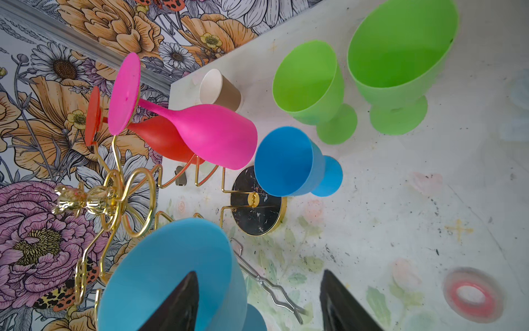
**What planar nudge makes the fingers point straight at the tan cup located at (222, 90)?**
left 8 centimetres, up 6 centimetres

**Depth to the tan cup located at (222, 90), please.**
44 centimetres

